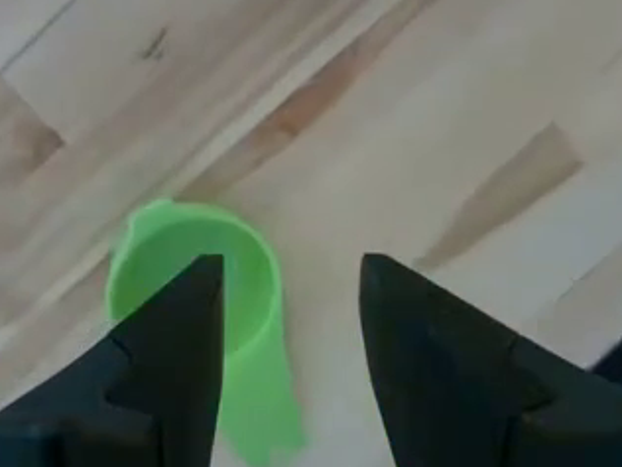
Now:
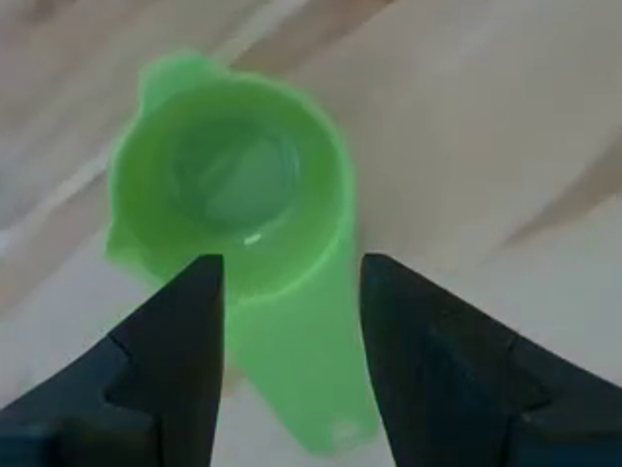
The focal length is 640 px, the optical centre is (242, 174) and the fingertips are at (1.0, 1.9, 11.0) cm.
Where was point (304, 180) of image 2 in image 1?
[242, 275]
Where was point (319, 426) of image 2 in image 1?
[261, 449]
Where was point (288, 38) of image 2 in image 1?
[223, 168]
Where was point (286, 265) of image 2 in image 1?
[234, 338]
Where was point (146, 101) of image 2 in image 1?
[135, 237]
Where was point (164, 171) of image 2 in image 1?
[143, 279]
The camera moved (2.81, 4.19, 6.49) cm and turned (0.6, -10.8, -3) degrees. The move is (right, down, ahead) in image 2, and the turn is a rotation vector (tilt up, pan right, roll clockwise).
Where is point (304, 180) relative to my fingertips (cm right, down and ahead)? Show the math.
Match in image 1: (242, 275)
Lens distortion: small
With the camera's turn undone = (242, 275) rotated by (-0.6, 10.8, 3) degrees = (359, 287)
Parallax in y = 287 - 180 = 107 px
Pixels from centre = 287 - 174 = 113 px
Depth = (focal length · move down - pixels from centre · move ahead) / parallax = (640 · 4.19 - 113 · 6.49) / 107 = (2681.6 - 733.37) / 107 = 1948.23 / 107 = 18.2 cm
Right of the camera = (x - centre x) · depth / focal length = (304 - 242) · 18.2 / 640 = 1.8 cm
Down from the camera = (y - centre y) · depth / focal length = (180 - 174) · 18.2 / 640 = 0.2 cm
Offset = (right, down, depth) - fingertips = (1.8, 0.2, 18.2) - (1.0, 1.9, 11.0) = (0.8, -1.7, 7.2) cm
If I closed now, would that point be between the fingertips? no
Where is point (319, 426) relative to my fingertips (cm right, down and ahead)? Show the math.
Match in image 1: (261, 449)
Lens distortion: small
With the camera's turn undone = (261, 449) rotated by (-0.6, 10.8, 3) degrees = (369, 467)
Parallax in x = 369 - 319 = 50 px
Pixels from centre = 369 - 242 = 127 px
Depth = (focal length · move right - pixels from centre · move ahead) / parallax = (640 · 2.81 - 127 · 6.49) / 50 = (1798.4 - 824.23) / 50 = 974.17 / 50 = 19.5 cm
Right of the camera = (x - centre x) · depth / focal length = (319 - 242) · 19.5 / 640 = 2.3 cm
Down from the camera = (y - centre y) · depth / focal length = (426 - 174) · 19.5 / 640 = 7.7 cm
Offset = (right, down, depth) - fingertips = (2.3, 7.7, 19.5) - (1.0, 1.9, 11.0) = (1.3, 5.8, 8.5) cm
If I closed now, would that point be between the fingertips? no
